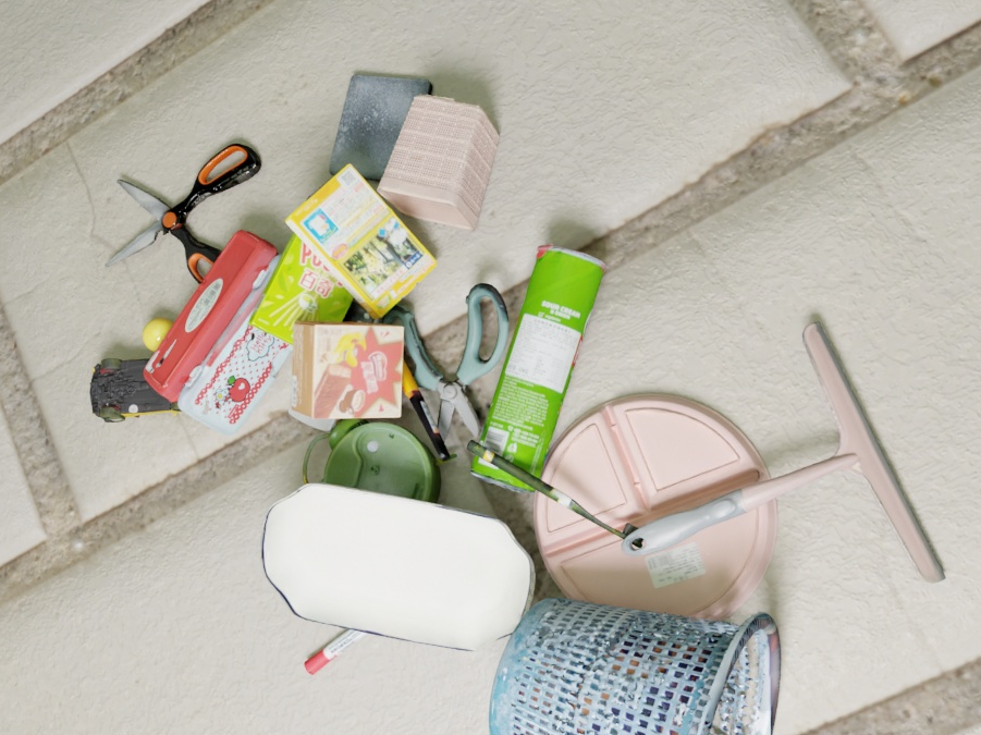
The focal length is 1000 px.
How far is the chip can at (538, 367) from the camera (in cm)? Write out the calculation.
Opposite edges: (574, 250), (500, 485)
True size parallel to the image plane: about 24.0 cm
Size in pixels = sqrt((574 - 500)^2 + (485 - 250)^2) = 246 px
Depth = focal length * true size / size in pixels = 1000 * 24.0 / 246 = 97.6 cm
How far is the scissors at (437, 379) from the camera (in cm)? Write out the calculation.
Opposite edges: (479, 283), (479, 439)
True size parallel to the image plane: about 15.8 cm
Size in pixels = 439 - 283 = 156 px
Depth = focal length * true size / size in pixels = 1000 * 15.8 / 156 = 101.3 cm
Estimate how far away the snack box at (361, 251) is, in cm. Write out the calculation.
Opposite edges: (316, 191), (409, 293)
True size parallel to the image plane: about 14.2 cm
Size in pixels = sqrt((409 - 316)^2 + (293 - 191)^2) = 138 px
Depth = focal length * true size / size in pixels = 1000 * 14.2 / 138 = 102.9 cm
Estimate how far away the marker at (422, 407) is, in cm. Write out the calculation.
Opposite edges: (402, 364), (447, 461)
True size parallel to the image plane: about 10.7 cm
Size in pixels = sqrt((447 - 402)^2 + (461 - 364)^2) = 107 px
Depth = focal length * true size / size in pixels = 1000 * 10.7 / 107 = 100.0 cm
